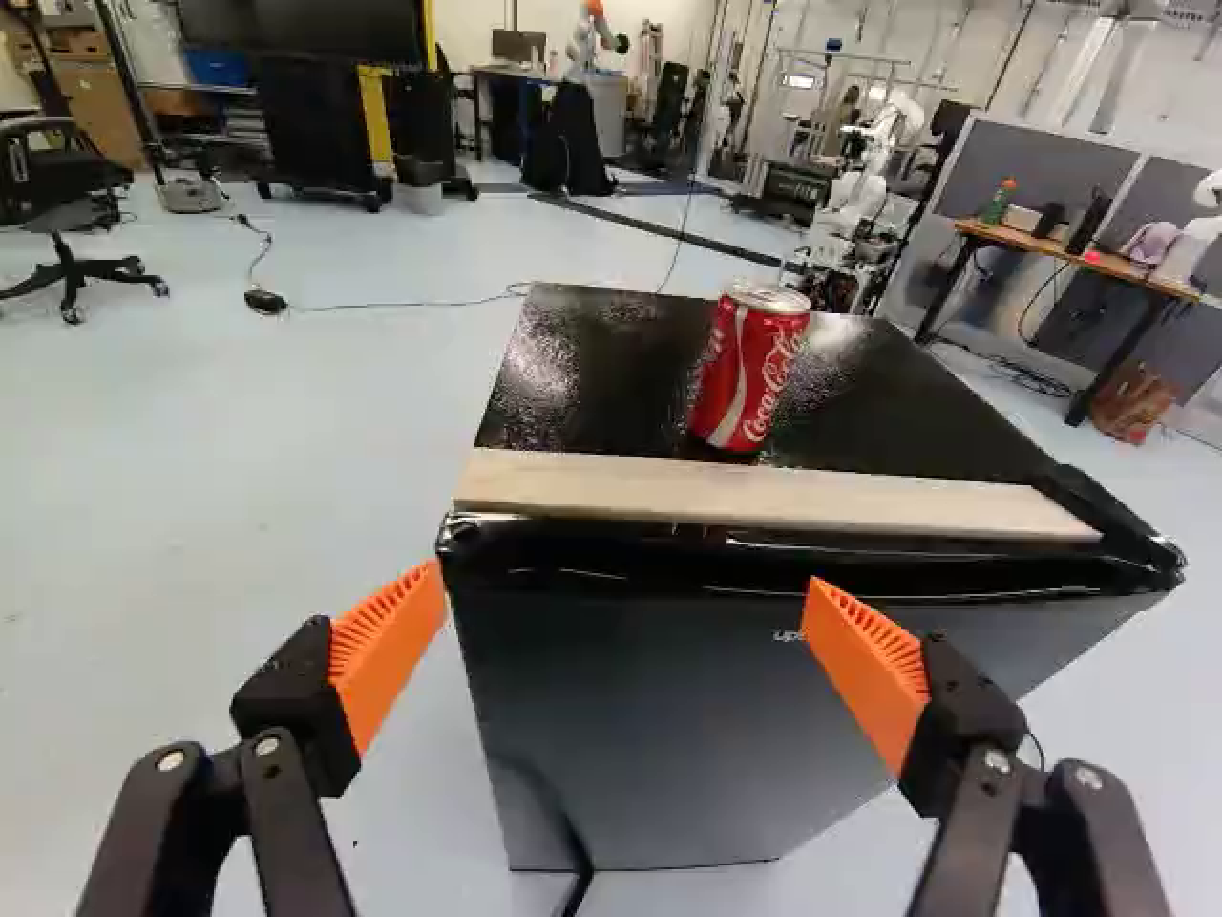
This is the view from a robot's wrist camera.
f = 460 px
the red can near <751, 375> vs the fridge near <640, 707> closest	red can
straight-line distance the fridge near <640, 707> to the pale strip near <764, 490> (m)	0.198
